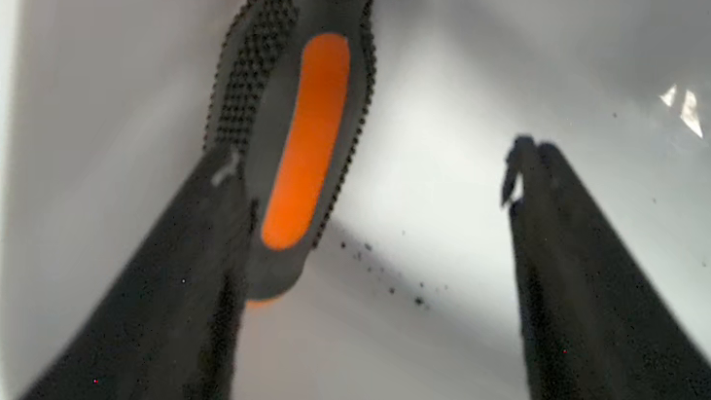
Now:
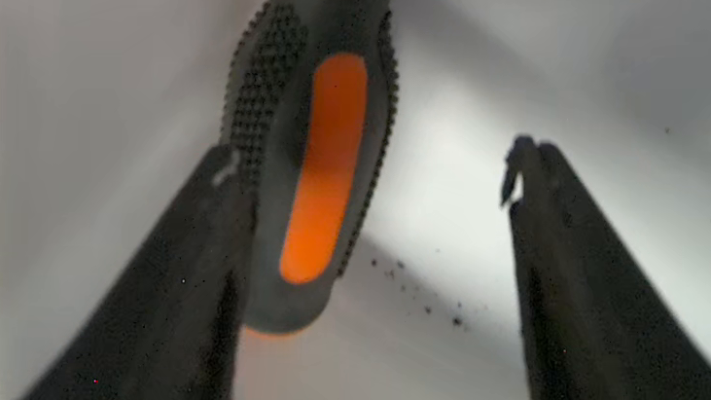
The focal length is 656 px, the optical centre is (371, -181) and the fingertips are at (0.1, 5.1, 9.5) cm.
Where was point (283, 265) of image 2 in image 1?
[264, 233]
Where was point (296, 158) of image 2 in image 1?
[281, 132]
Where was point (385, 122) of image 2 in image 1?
[363, 103]
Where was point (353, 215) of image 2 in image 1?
[329, 189]
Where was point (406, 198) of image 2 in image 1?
[376, 180]
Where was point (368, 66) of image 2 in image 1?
[350, 48]
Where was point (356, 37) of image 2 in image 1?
[341, 20]
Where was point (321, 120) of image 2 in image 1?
[307, 97]
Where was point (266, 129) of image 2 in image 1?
[256, 102]
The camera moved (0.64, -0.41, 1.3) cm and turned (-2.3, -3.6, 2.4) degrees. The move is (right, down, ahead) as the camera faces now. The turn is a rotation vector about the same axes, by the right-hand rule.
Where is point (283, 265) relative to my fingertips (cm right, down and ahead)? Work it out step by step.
In image 1: (264, 233)
Lens distortion: small
Corrected for the turn = (264, 233) rotated by (2.3, 3.6, -2.4) degrees = (324, 197)
Parallax in y = 197 - 265 = -68 px
Pixels from centre = 197 - (-181) = 378 px
Depth = (focal length · move down - pixels from centre · move ahead) / parallax = (656 · (-0.41) - 378 · 1.3) / (-68) = (-268.96 - 491.4) / (-68) = -760.36 / (-68) = 11.2 cm
Right of the camera ≈ -1.5 cm
Down from the camera ≈ 7.1 cm
From the fingertips = (right, down, depth) - fingertips = (-1.5, 7.1, 11.2) - (0.1, 5.1, 9.5) = (-1.6, 2.0, 1.7) cm
Would closing now pinch that exact spot? no
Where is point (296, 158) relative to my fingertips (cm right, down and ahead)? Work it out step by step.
In image 1: (281, 132)
Lens distortion: small
Corrected for the turn = (281, 132) rotated by (2.3, 3.6, -2.4) degrees = (336, 101)
Parallax in y = 101 - 158 = -57 px
Pixels from centre = 101 - (-181) = 282 px
Depth = (focal length · move down - pixels from centre · move ahead) / parallax = (656 · (-0.41) - 282 · 1.3) / (-57) = (-268.96 - 366.6) / (-57) = -635.56 / (-57) = 11.2 cm
Right of the camera ≈ -1.3 cm
Down from the camera ≈ 5.4 cm
From the fingertips = (right, down, depth) - fingertips = (-1.3, 5.4, 11.2) - (0.1, 5.1, 9.5) = (-1.4, 0.3, 1.7) cm
Would closing now pinch that exact spot? maybe
